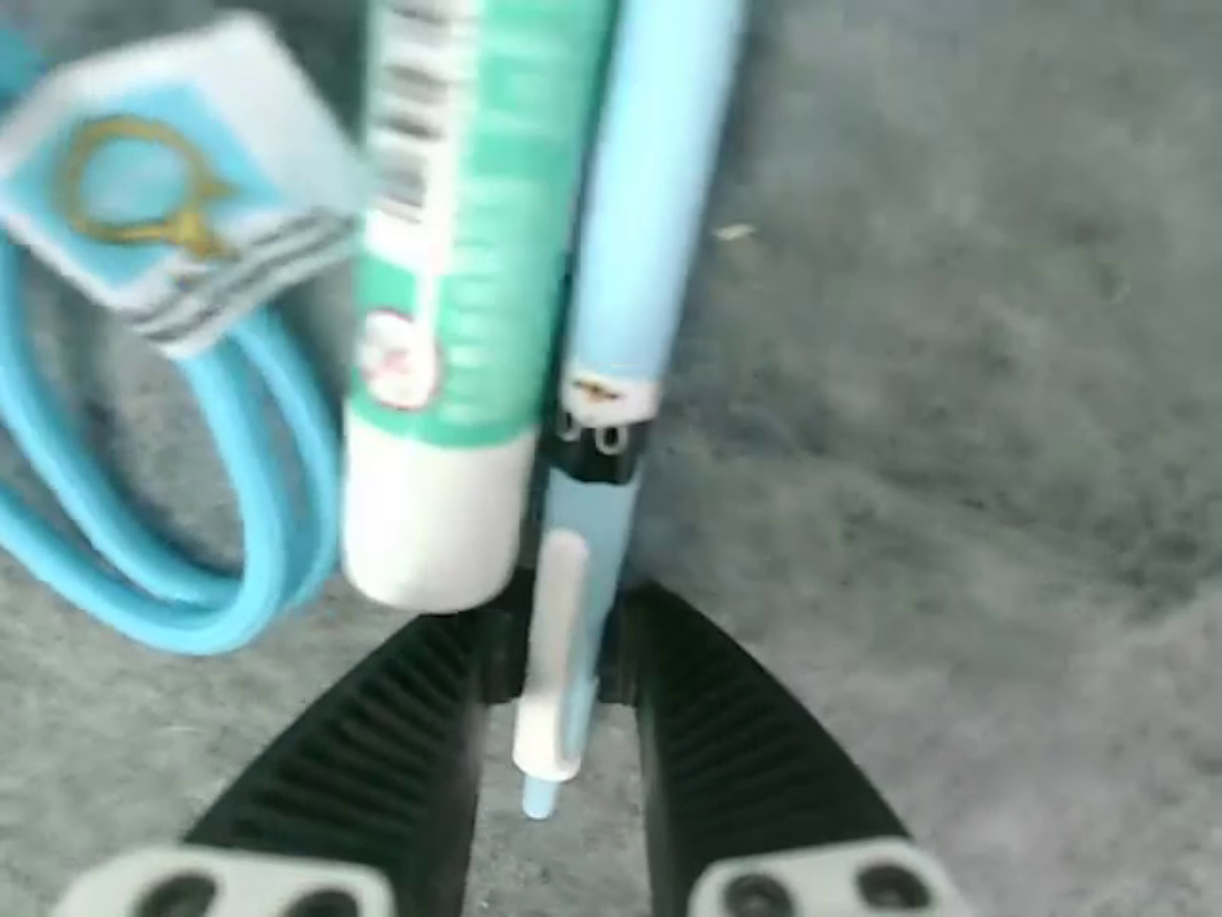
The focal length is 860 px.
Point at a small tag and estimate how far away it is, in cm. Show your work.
Pixel: (180, 172)
Edge pixels: (49, 262), (314, 92)
Size in pixels = √((314 - 49)² + (262 - 92)²) = 315 px
Actual size ≈ 2.8 cm
Depth = focal length × actual size / size in pixels = 860 × 2.8 / 315 = 7.6 cm
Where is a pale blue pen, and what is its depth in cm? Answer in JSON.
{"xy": [676, 46], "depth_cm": 7.5}
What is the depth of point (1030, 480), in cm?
10.6
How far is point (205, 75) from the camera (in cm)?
7.2
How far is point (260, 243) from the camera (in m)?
0.086
